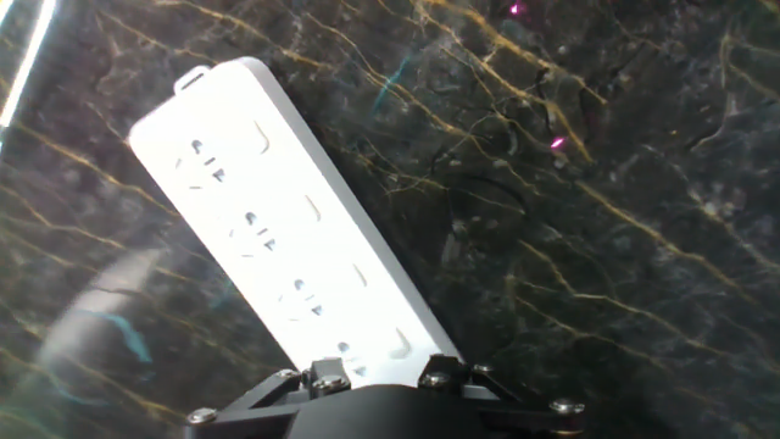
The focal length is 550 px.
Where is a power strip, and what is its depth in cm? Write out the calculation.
Pixel: (232, 154)
Opposite edges: (231, 277), (353, 194)
Size in pixels = √((353 - 231)² + (277 - 194)²) = 148 px
True size ≈ 7.5 cm
Depth = focal length × true size / size in pixels = 550 × 7.5 / 148 = 27.9 cm
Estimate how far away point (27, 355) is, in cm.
35.2
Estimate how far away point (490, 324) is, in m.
0.306
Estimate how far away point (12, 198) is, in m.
0.315
